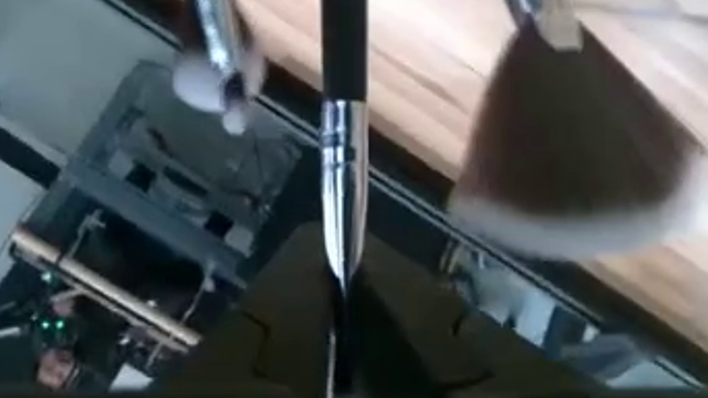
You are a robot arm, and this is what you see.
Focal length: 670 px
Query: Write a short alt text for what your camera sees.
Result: Makeup-style brushes seen close up at a gripper, with a wooden surface and blurry equipment behind them.
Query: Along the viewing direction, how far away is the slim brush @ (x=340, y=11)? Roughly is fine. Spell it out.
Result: four inches
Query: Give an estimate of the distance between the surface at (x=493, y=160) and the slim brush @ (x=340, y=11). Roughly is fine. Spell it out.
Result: one inch
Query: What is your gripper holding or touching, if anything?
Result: The gripper appears to be holding a slim brush with a black handle and a shiny silver ferrule.
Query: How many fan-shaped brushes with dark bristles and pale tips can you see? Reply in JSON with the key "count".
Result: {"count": 1}
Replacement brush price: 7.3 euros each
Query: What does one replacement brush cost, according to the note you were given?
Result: One replacement brush costs 7.3 euros.
